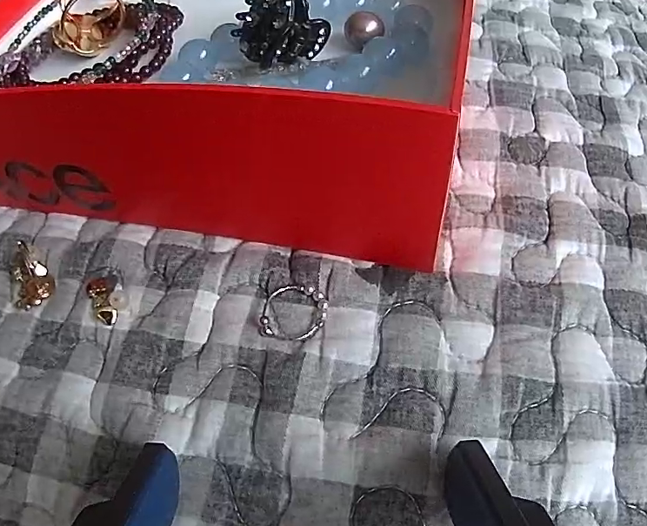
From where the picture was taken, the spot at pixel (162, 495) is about 4 inches away.
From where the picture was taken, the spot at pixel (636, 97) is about 7 inches away.
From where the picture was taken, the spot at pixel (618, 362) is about 5 inches away.
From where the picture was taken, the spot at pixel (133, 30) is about 7 inches away.
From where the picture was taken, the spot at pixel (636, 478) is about 4 inches away.
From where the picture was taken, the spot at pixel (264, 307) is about 6 inches away.
